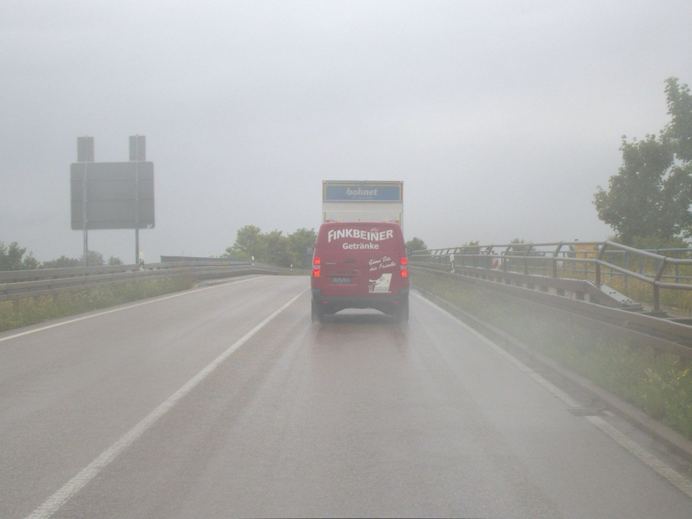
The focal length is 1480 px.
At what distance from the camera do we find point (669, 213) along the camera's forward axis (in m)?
59.5

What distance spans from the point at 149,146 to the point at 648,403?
138 feet

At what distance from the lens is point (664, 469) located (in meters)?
9.97

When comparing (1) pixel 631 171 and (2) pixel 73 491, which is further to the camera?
(1) pixel 631 171

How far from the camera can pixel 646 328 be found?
15.9m

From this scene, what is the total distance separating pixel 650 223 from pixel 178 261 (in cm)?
1895

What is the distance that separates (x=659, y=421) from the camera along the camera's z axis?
12072mm

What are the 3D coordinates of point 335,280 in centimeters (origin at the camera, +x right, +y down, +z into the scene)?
(-19, 39, 2697)

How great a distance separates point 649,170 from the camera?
193 ft

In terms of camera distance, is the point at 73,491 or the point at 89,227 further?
the point at 89,227

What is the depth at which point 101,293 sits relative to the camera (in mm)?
34670

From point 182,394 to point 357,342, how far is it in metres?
7.53

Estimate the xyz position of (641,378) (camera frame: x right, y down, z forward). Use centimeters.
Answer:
(275, 110, 1381)

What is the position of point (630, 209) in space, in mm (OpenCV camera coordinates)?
(11361, -1995, 59034)

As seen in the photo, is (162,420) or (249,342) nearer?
(162,420)

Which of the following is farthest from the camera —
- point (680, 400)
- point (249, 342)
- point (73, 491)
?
point (249, 342)

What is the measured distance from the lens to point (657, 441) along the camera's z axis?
11.1 m

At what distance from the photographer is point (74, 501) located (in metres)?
8.44

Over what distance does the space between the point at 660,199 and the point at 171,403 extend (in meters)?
47.5

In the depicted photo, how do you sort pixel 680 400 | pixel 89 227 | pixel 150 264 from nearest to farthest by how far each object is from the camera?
pixel 680 400
pixel 150 264
pixel 89 227

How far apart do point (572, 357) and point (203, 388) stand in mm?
4404

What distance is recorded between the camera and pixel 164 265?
162 feet

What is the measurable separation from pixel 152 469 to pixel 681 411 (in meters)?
4.28
